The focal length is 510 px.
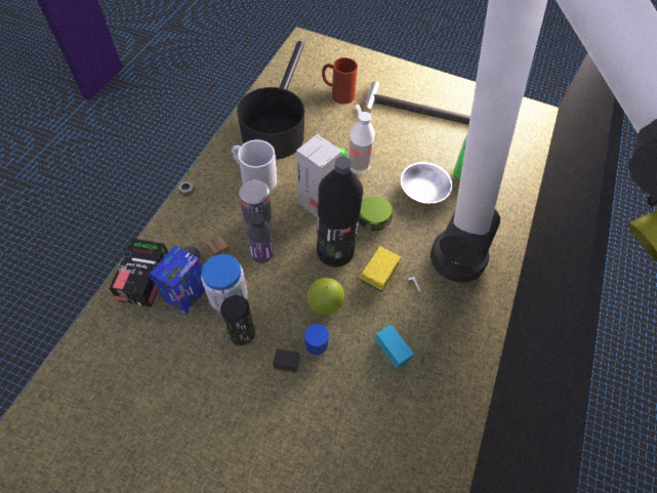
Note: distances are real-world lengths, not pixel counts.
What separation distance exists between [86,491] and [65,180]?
1850 millimetres

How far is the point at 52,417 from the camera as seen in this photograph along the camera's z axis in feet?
3.24

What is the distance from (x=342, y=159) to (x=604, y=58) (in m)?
0.47

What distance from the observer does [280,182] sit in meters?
1.30

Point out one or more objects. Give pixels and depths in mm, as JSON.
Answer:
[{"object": "hammer", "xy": [409, 106], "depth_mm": 1431}, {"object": "mug", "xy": [342, 81], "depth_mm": 1386}, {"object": "bottle", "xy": [338, 214], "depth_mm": 998}]

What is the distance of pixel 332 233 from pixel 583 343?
1.775 ft

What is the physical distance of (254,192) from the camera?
3.698 ft

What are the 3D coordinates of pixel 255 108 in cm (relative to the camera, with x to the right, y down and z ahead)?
(-19.5, -37.2, 137.9)

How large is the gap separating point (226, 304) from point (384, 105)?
2.581ft

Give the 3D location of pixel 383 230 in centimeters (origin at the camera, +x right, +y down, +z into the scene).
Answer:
(13.4, -4.0, 123.3)

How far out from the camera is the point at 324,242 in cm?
110.4

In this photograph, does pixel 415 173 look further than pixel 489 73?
Yes

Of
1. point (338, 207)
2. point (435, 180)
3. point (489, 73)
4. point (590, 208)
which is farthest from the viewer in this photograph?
point (435, 180)

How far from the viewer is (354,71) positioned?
1.37 m

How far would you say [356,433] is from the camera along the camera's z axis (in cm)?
98.5

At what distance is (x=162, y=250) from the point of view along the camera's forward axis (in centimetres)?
111.6

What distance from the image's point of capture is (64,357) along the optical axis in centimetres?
104.8

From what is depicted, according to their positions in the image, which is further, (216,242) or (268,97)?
(268,97)
